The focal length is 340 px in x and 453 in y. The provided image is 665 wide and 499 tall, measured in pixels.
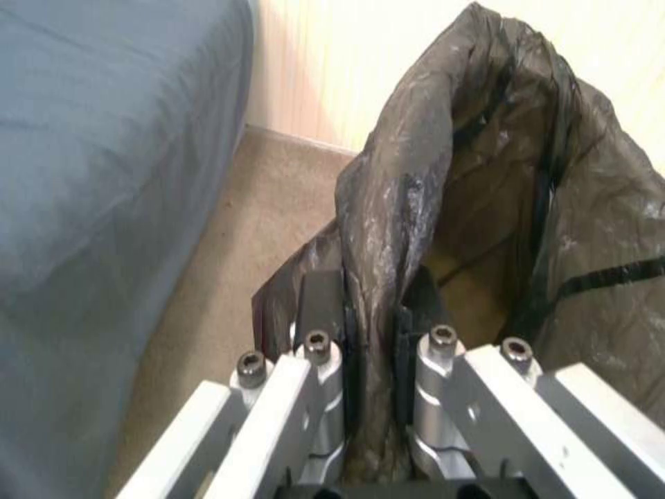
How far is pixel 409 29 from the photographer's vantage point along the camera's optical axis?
732mm

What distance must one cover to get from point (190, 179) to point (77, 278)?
0.625 ft

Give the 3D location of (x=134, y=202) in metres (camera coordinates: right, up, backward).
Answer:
(-0.186, 0.037, -0.322)

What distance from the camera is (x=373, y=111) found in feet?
2.81

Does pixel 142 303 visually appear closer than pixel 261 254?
Yes

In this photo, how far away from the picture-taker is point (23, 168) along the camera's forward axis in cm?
25.9

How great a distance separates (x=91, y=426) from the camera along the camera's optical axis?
29.3cm

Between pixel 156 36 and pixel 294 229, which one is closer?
pixel 156 36

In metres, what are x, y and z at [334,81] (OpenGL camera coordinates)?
(0.011, 0.318, -0.827)

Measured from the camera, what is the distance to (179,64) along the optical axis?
16.42 inches

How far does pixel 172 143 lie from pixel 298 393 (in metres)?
0.36

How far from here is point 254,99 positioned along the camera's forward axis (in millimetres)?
890

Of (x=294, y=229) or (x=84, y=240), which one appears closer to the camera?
(x=84, y=240)

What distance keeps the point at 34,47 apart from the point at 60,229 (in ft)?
0.70

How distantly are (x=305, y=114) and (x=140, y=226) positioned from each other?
623mm

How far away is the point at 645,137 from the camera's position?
76.1cm

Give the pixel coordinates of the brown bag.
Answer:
(415, 174)

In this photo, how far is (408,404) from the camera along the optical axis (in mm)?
105
